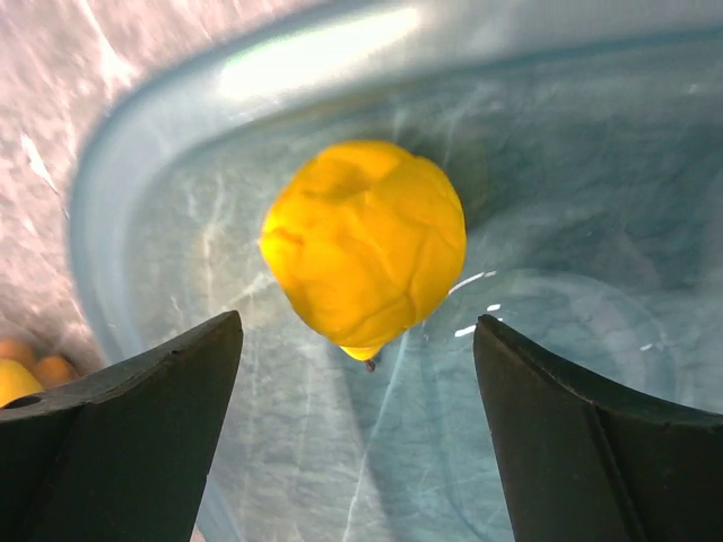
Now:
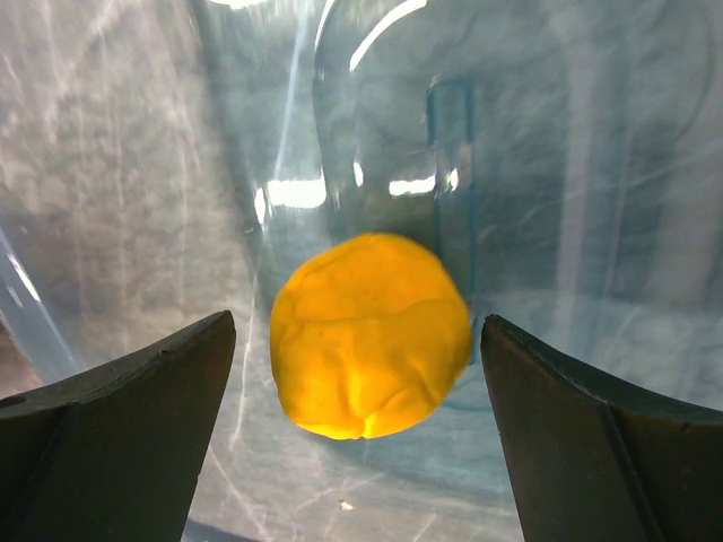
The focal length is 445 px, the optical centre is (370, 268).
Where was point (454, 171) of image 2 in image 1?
hidden
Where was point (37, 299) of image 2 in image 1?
hidden
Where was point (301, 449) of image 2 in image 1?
out of view
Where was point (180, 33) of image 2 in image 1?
hidden
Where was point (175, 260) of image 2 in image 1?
[297, 435]
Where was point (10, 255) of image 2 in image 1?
hidden
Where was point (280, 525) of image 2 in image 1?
out of view
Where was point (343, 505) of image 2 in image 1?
out of view
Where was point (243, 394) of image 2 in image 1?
[347, 529]
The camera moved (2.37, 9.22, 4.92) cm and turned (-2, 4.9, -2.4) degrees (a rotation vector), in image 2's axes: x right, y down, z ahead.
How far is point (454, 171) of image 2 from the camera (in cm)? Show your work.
Same point in image 1: hidden, so can't triangulate
Depth ~ 15.2 cm
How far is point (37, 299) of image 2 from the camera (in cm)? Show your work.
Same point in image 1: hidden, so can't triangulate
Depth ~ 26.6 cm
